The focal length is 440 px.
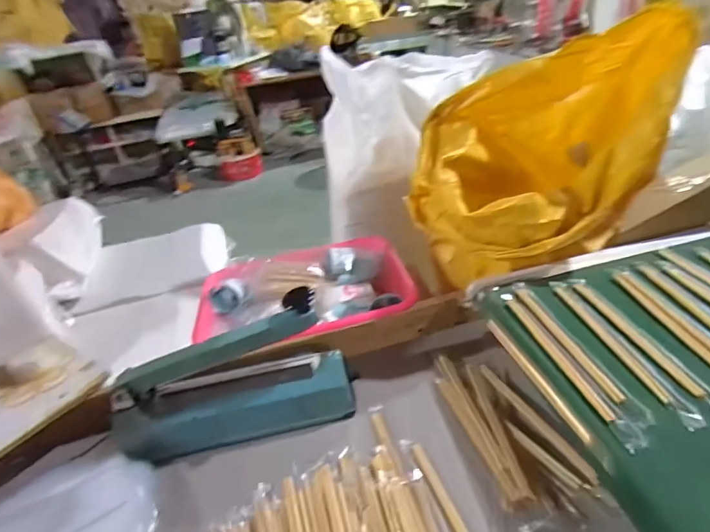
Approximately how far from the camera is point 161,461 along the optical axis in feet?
1.955

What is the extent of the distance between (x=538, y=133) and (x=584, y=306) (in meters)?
0.399

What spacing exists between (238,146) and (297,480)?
8.276 ft

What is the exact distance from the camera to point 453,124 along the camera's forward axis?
0.830m

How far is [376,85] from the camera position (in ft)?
3.234

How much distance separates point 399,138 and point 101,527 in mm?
852

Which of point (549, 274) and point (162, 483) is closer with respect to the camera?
point (162, 483)

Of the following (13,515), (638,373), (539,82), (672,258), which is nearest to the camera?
(638,373)

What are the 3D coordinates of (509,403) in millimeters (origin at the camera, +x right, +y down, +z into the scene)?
(207, 184, 578)

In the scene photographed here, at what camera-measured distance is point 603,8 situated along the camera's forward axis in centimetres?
183.2

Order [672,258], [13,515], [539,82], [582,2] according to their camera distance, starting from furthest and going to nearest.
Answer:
1. [582,2]
2. [539,82]
3. [672,258]
4. [13,515]

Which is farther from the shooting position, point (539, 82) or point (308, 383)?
point (539, 82)

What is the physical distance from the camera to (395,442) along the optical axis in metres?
0.563

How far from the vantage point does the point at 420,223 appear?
74.5 cm

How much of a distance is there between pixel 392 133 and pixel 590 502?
0.797 meters

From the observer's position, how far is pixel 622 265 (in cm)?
61.5

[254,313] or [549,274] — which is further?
[254,313]

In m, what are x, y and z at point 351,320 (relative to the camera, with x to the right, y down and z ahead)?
(-0.004, 0.087, 0.717)

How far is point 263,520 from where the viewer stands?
481mm

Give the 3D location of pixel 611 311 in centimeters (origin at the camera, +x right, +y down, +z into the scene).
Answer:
(32.8, 5.8, 54.3)

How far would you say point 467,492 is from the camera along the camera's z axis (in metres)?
0.494

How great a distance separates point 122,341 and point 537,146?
3.444ft

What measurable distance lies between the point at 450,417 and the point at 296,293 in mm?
258
